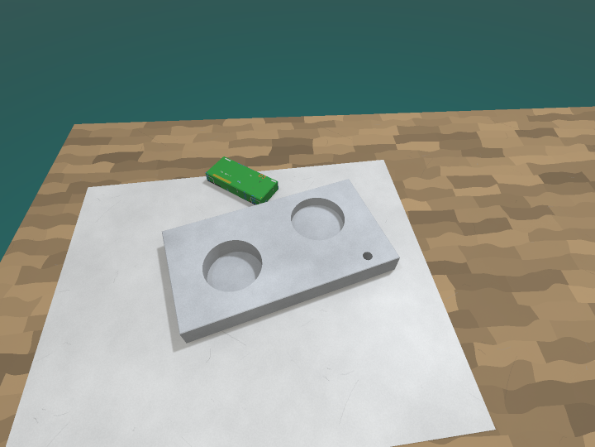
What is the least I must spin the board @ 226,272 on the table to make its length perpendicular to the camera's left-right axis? About 69 degrees
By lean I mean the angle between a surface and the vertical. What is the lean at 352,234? About 90 degrees
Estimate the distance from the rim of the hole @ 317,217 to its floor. About 1.0 cm
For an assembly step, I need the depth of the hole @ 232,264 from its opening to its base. About 1.7 cm
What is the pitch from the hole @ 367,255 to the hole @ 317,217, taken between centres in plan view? About 5.2 cm
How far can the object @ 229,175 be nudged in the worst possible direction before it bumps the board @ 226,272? About 0.9 cm
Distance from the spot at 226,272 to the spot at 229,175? About 9.7 cm
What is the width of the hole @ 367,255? About 0.7 cm
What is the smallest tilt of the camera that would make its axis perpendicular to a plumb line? About 53 degrees
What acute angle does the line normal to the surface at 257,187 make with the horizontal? About 90 degrees
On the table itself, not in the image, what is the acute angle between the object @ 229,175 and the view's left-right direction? About 32 degrees
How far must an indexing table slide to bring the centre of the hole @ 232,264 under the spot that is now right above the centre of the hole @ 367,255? About 10.2 cm
